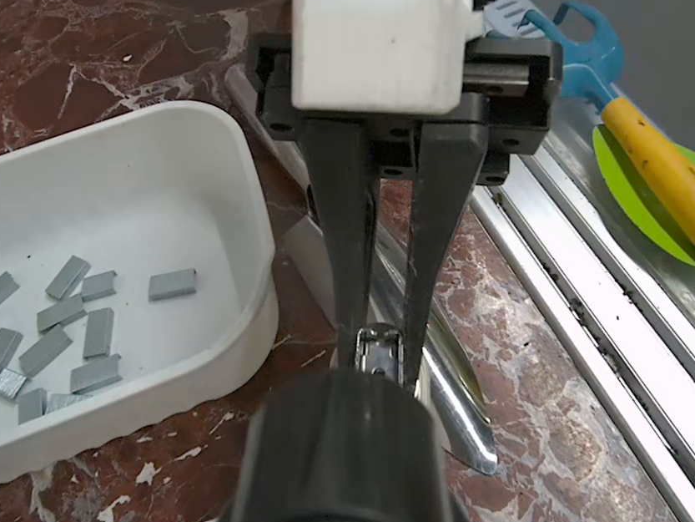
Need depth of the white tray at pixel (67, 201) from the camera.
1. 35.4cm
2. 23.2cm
1.
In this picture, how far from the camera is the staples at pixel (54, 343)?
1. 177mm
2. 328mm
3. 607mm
2.
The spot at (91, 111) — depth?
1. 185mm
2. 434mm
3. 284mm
2.
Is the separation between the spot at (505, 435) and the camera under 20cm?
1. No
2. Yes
1.
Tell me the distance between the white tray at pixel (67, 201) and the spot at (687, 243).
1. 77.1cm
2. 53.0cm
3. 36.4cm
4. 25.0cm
3.
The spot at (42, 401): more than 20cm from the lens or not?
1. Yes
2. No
1.
